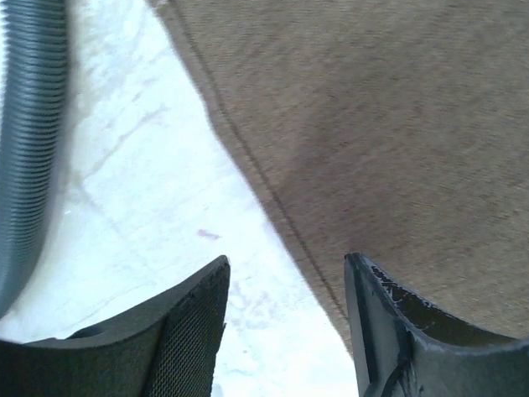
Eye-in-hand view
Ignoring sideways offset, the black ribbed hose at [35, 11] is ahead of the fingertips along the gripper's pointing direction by 9.3 centimetres.
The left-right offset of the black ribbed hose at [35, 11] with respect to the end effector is 11.9 centimetres to the left.
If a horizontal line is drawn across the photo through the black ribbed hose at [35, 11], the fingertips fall below it.
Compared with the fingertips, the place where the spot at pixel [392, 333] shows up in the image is lower.
